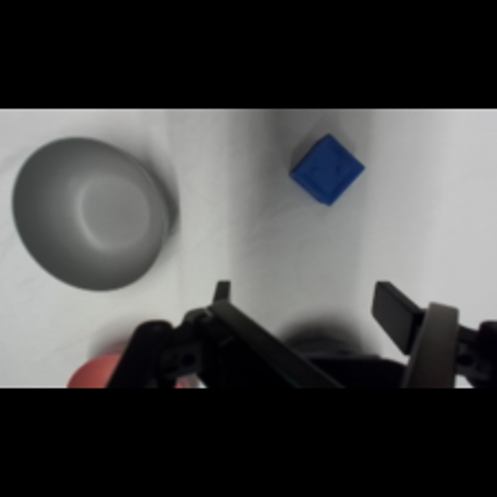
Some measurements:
Tell me how wide the blue cube @ [327, 169] is.
=> 5.9 cm.
Depth estimate for the pink bowl @ [100, 371], please.
=> 39.9 cm.
